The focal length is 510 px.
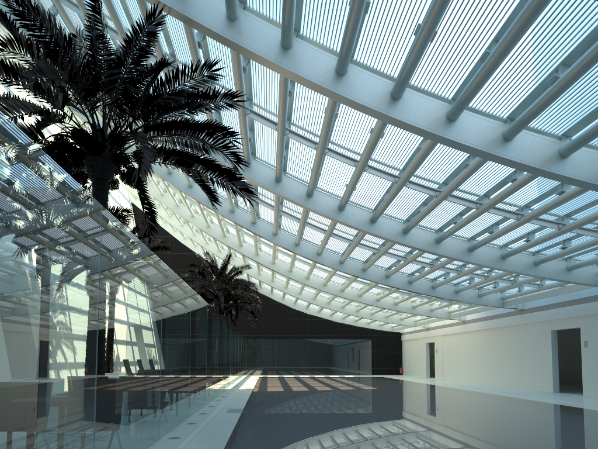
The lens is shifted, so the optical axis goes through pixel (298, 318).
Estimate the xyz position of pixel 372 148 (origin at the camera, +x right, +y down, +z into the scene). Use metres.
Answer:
(1.45, -3.34, 9.99)

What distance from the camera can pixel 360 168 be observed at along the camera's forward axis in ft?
36.3

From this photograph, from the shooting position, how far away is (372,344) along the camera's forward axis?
1535 inches

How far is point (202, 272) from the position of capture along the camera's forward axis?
26.7m

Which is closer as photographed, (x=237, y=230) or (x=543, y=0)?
(x=543, y=0)

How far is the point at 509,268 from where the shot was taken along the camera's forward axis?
14.3 metres

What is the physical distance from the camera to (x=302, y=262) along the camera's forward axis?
23325 mm

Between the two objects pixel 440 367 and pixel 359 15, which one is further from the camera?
pixel 440 367

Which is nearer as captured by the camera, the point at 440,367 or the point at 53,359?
the point at 53,359

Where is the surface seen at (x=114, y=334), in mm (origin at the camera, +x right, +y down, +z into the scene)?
(-1911, 159, 5264)

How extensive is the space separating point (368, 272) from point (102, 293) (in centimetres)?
1613

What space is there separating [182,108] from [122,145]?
1.35 m

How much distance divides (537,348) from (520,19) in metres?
15.8

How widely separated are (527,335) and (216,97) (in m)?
16.3

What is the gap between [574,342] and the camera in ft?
79.7

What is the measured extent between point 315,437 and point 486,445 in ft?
8.37

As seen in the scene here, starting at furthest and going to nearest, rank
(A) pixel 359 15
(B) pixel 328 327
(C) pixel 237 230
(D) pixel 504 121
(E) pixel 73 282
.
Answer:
1. (B) pixel 328 327
2. (C) pixel 237 230
3. (D) pixel 504 121
4. (A) pixel 359 15
5. (E) pixel 73 282

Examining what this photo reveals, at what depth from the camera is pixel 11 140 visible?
314cm

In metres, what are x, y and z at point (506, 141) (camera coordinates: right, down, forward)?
(3.32, -2.85, 8.14)

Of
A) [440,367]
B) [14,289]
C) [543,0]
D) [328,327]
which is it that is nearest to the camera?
[14,289]

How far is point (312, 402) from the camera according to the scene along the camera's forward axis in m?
14.6

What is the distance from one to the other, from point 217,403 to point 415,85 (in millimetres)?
9033

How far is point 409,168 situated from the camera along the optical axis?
10275 mm
